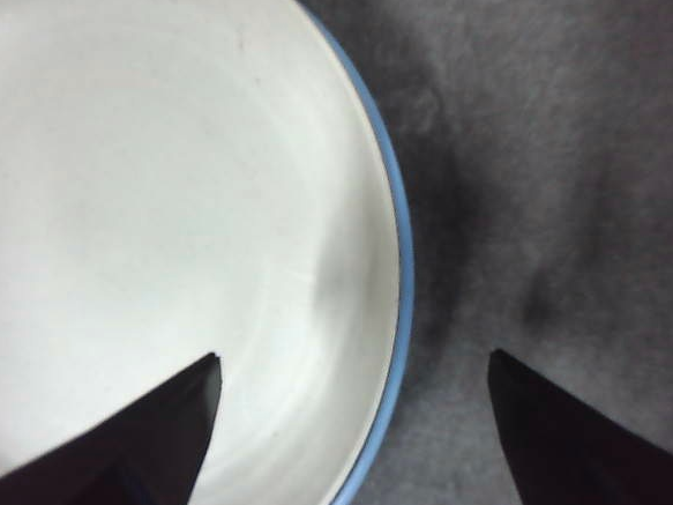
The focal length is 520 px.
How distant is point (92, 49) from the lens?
0.177 metres

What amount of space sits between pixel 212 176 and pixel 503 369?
0.110m

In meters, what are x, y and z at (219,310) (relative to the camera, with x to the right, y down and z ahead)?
(-0.038, 0.019, 0.170)

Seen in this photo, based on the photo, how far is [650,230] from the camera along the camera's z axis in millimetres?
132

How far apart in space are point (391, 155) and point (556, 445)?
73 mm

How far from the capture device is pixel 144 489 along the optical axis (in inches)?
3.52

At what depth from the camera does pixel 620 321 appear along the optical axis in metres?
0.134

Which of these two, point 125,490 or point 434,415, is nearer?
point 125,490

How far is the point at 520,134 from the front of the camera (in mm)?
142

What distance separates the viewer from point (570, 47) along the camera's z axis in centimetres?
13.8

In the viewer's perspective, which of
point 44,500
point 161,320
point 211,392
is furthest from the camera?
point 161,320

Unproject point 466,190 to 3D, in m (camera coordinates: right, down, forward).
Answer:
(0.037, -0.018, 0.147)

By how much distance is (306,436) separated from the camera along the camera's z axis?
0.156m

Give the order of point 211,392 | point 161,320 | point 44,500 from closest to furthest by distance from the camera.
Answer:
point 44,500
point 211,392
point 161,320

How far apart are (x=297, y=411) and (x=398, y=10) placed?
125 mm

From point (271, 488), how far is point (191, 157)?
0.353 feet

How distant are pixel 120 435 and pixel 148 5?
13.5 cm

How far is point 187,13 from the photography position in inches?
6.28

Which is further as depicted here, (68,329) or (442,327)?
(68,329)

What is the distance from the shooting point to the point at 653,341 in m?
0.131

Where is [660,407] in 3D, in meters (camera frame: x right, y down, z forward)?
(0.082, 0.039, 0.130)

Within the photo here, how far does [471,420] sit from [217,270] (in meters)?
0.090

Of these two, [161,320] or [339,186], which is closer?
[339,186]
